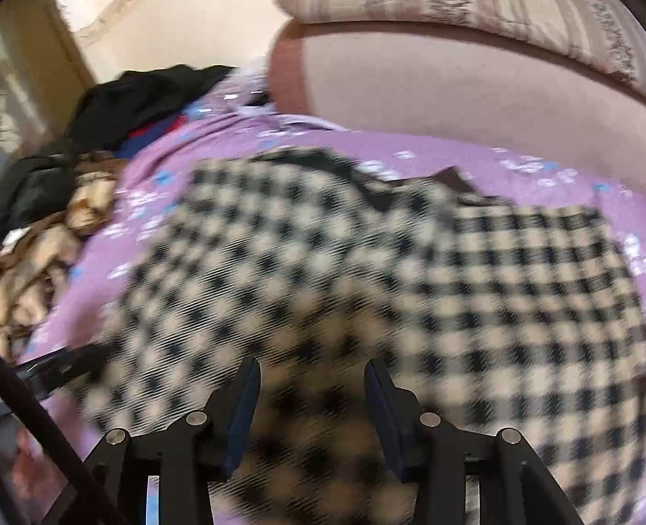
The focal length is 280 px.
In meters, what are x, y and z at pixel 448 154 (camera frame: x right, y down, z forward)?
(0.158, -0.140, 0.317)

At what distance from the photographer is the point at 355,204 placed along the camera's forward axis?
0.206 metres

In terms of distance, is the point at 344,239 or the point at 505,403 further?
the point at 344,239

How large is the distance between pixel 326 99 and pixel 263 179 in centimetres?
26.8

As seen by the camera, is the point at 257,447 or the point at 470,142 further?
the point at 470,142

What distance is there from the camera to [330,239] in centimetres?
20.2

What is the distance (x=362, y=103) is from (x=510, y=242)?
1.025ft

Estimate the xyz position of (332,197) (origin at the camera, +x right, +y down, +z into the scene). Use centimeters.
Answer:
(0.8, -4.9, 20.7)

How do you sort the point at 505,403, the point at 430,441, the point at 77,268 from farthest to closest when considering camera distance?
1. the point at 77,268
2. the point at 505,403
3. the point at 430,441

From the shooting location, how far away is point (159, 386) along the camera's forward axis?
155 mm

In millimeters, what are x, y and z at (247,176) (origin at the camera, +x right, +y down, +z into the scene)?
(-63, -73, 226)

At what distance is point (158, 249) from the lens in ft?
0.773

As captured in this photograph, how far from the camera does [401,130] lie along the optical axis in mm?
385

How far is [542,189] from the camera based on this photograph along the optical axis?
24.7 cm

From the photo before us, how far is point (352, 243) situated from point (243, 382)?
0.427 ft

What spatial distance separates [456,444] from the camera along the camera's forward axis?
0.059 metres

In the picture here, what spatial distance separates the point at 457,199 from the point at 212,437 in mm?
242

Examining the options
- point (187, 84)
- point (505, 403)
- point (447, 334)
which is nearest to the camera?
point (505, 403)

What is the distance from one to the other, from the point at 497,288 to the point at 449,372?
0.242ft

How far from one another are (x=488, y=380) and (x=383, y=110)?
38.4 centimetres

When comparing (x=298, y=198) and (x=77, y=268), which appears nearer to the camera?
(x=298, y=198)

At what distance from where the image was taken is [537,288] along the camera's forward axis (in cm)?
16.1

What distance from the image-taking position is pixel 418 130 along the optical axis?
1.224 feet
